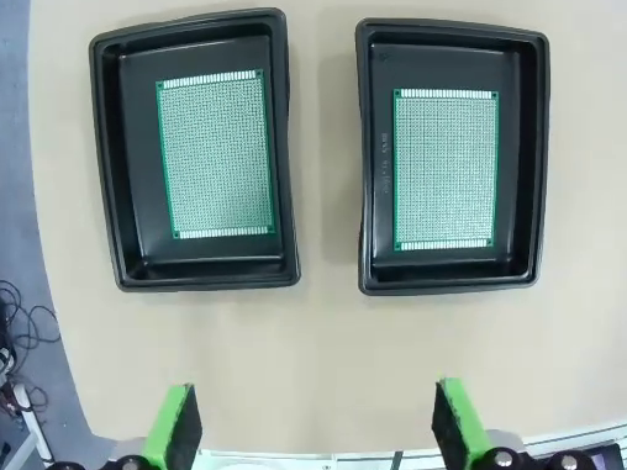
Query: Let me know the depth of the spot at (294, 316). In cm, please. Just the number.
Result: 35.1
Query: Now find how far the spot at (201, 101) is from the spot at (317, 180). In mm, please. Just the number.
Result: 102
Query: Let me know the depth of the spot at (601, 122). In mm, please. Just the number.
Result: 303
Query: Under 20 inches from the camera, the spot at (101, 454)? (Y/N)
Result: N
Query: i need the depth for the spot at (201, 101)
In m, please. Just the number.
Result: 0.304
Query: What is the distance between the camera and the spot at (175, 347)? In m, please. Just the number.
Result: 0.362
